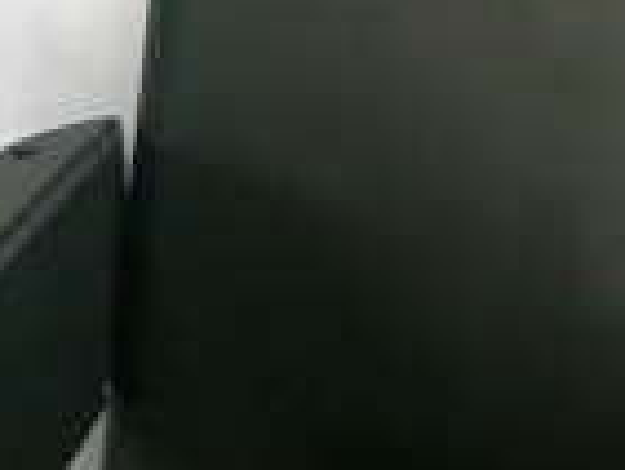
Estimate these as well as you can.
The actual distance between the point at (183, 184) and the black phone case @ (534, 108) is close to 1.3 inches.
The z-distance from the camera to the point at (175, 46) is 3.5 inches.
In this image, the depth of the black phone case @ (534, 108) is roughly 3.3 inches.
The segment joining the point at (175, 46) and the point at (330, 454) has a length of 1.5 inches.
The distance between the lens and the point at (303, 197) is 3.4 inches.
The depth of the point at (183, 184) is 3.5 inches.
